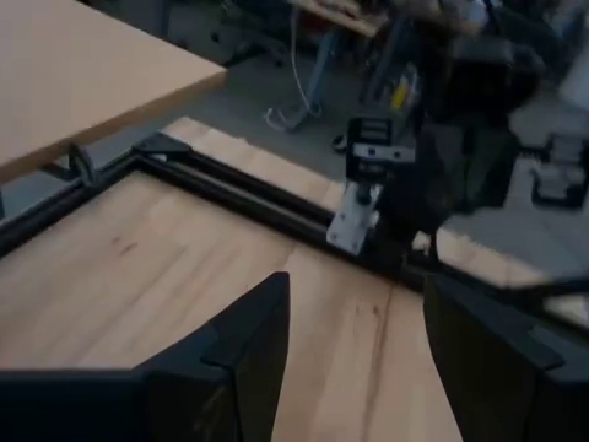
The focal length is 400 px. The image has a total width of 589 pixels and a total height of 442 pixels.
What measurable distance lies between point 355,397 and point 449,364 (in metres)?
0.350

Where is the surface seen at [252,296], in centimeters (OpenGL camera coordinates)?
(-0.9, -1.7, -9.0)

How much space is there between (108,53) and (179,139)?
291mm

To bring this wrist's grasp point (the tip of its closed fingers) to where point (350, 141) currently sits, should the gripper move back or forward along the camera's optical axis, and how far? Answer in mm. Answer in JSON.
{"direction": "forward", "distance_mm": 218}

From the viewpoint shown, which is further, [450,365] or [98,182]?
[98,182]

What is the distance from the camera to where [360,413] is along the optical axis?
1.277ft

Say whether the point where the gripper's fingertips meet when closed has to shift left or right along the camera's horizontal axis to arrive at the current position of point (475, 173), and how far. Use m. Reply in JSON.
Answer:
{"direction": "right", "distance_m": 0.108}

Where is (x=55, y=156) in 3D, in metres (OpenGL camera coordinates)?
(-0.308, 0.083, -0.541)

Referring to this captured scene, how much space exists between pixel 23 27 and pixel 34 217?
527mm

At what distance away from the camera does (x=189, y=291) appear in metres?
0.455

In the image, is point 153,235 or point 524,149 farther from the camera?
point 153,235

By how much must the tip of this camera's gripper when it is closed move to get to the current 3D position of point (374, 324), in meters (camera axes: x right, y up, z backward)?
(0.081, -0.109, -0.379)

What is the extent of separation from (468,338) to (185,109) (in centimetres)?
74.1

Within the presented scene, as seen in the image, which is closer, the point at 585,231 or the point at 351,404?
the point at 351,404

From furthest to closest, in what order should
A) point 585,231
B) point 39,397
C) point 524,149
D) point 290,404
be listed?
point 585,231 > point 290,404 > point 524,149 > point 39,397

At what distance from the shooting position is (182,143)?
0.658m

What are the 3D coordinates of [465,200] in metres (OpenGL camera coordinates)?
(0.118, 0.014, -0.264)

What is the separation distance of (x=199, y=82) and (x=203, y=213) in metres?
0.384

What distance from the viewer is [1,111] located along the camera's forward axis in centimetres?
55.9

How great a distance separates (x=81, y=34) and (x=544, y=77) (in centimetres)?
87.1

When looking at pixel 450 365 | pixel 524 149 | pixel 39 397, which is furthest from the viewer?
pixel 524 149

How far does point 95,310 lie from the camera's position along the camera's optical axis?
40.8 cm

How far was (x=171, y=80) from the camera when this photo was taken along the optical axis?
0.797m

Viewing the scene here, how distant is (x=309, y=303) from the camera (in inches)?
19.12

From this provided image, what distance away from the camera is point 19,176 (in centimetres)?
48.8

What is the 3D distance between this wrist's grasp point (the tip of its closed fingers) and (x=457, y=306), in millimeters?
30

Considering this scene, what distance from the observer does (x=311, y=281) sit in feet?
1.696
